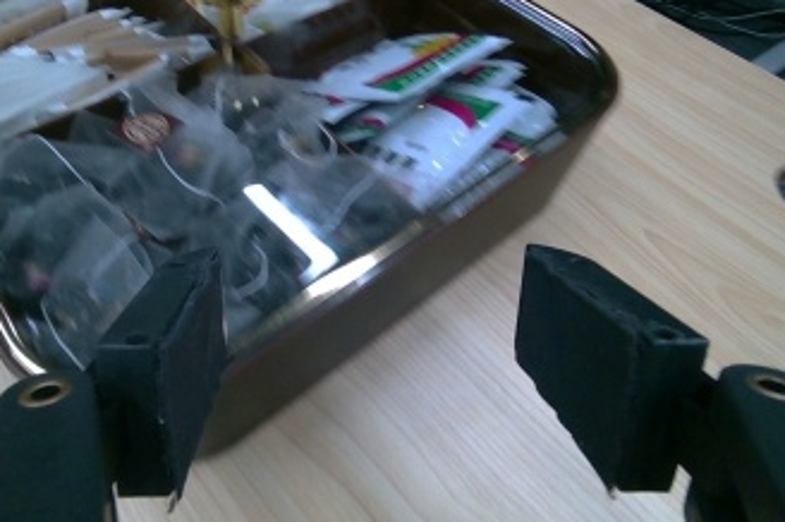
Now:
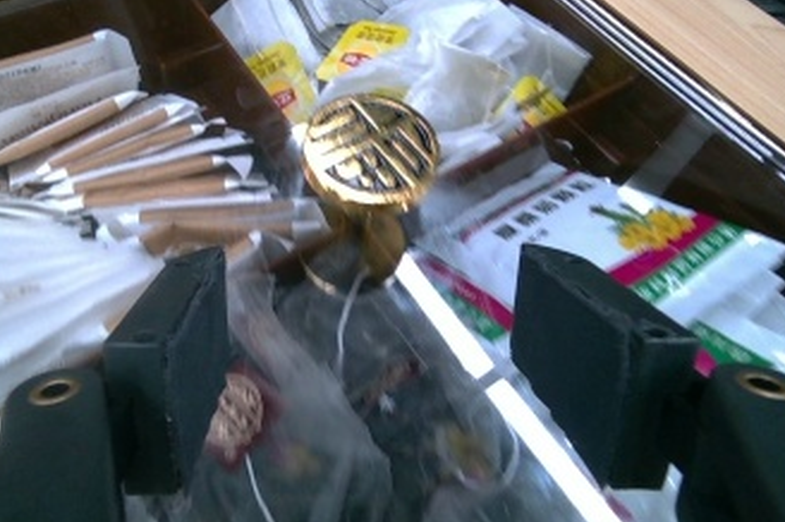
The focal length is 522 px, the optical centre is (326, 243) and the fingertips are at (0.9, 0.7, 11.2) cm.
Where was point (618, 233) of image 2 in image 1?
[412, 51]
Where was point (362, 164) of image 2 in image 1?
out of view
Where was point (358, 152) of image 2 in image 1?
out of view
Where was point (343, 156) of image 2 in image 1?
out of view
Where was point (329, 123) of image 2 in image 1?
out of view
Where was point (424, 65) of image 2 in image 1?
out of view
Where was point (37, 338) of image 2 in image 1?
[15, 111]
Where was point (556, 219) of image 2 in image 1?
[378, 56]
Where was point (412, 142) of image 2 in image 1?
out of view
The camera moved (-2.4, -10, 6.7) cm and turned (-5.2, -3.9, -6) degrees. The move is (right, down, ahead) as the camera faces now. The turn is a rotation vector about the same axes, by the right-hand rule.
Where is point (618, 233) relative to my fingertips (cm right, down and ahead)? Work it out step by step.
In image 1: (412, 51)
Lens distortion: small
With the camera's turn undone = (412, 51) rotated by (5.2, 3.9, 6) degrees = (476, 4)
Shift in y = 4 - 233 = -229 px
Pixels from centre = 4 - 243 = -239 px
Depth = (focal length × move down - pixels from centre × move ahead) / shift = (522 × (-10) - (-239) × 6.7) / (-229) = (-5220 - (-1601.3)) / (-229) = -3618.7 / (-229) = 15.8 cm
Right of the camera = (x - centre x) × depth / focal length = (618 - 326) × 15.8 / 522 = 8.8 cm
Down from the camera = (y - centre y) × depth / focal length = (233 - 243) × 15.8 / 522 = -0.3 cm
Offset = (right, down, depth) - fingertips = (8.8, -0.3, 15.8) - (0.9, 0.7, 11.2) = (7.9, -1.0, 4.6) cm
Between the fingers? no
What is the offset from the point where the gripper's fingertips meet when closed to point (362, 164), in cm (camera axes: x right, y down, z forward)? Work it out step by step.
In image 1: out of view, so can't triangulate
Depth ≈ 12.0 cm
Right of the camera = (x - centre x) × depth / focal length = (362 - 326) × 12.0 / 522 = 0.8 cm
Down from the camera = (y - centre y) × depth / focal length = (164 - 243) × 12.0 / 522 = -1.8 cm
Offset = (right, down, depth) - fingertips = (0.8, -1.8, 12.0) - (0.9, 0.7, 11.2) = (-0.1, -2.5, 0.8) cm
Between the fingers? no
